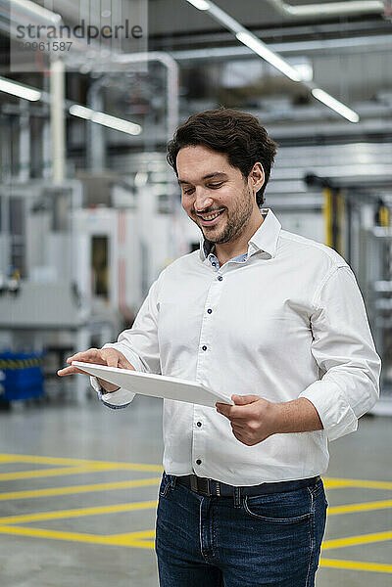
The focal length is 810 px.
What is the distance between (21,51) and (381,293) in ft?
20.1

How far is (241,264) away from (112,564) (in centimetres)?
267

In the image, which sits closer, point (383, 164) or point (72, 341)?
point (72, 341)

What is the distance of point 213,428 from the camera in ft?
5.06

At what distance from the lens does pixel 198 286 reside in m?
1.62

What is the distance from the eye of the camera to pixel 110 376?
1456 mm

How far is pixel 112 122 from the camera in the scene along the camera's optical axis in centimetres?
1284

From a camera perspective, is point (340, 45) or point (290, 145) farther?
point (290, 145)

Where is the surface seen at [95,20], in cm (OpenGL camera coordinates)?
(-121, 331, -982)

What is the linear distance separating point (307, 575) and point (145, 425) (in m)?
6.04

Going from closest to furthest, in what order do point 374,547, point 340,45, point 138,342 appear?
point 138,342, point 374,547, point 340,45

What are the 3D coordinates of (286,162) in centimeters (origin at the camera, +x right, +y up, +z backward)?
(168, 242, -1504)

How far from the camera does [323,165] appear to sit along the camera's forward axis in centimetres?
1476

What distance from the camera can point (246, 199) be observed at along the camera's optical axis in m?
1.53

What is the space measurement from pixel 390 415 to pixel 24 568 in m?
4.94

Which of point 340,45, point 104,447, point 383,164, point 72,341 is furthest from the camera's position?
point 383,164

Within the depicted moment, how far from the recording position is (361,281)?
8367 mm

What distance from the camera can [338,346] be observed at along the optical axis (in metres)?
1.47

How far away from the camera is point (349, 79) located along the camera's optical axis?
43.7 feet

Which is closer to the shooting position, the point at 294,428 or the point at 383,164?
the point at 294,428

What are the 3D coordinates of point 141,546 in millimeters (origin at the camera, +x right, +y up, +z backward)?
(-273, -1272, -4078)

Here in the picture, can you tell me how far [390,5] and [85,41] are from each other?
4.42 metres

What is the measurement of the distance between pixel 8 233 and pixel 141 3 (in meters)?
3.41
